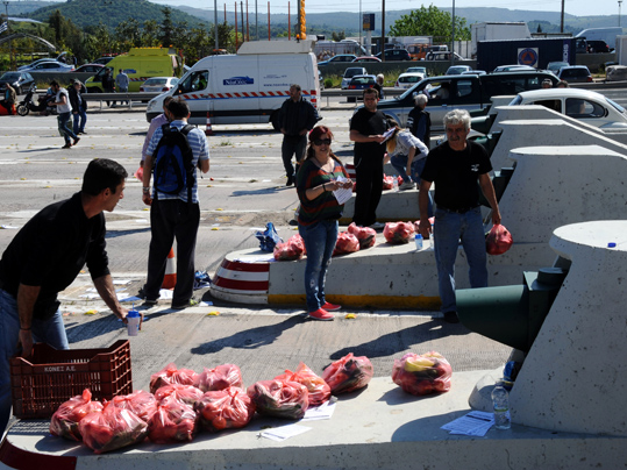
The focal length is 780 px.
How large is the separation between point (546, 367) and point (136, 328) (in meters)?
2.76

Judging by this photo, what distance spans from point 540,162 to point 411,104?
1471cm

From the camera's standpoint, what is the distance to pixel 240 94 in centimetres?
2707

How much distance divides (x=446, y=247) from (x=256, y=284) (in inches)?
83.0

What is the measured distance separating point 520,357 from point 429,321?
314cm

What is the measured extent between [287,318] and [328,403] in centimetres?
321

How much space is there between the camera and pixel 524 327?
396 cm

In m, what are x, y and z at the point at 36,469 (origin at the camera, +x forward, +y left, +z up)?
(3.93, 1.39, -1.18)

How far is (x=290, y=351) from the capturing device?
6.71m

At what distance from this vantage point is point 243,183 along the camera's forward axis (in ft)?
52.6

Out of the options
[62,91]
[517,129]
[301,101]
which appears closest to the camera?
[517,129]

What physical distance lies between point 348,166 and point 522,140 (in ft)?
14.8

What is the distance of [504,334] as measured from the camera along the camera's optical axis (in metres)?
4.00

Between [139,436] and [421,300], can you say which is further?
[421,300]

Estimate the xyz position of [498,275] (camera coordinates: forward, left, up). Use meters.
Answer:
(7.82, -1.85, -0.40)

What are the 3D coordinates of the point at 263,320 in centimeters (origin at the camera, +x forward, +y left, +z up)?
(760, 49, -83)

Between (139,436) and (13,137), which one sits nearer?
(139,436)

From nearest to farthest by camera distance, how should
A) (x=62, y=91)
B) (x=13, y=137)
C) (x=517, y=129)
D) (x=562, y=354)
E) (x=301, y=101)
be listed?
(x=562, y=354) → (x=517, y=129) → (x=301, y=101) → (x=62, y=91) → (x=13, y=137)

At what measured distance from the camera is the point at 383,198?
11.7 meters

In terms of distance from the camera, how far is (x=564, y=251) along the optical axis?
3.78 meters

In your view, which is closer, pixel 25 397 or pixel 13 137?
pixel 25 397

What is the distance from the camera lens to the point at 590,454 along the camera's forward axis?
12.1 feet

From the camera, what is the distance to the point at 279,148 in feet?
72.0
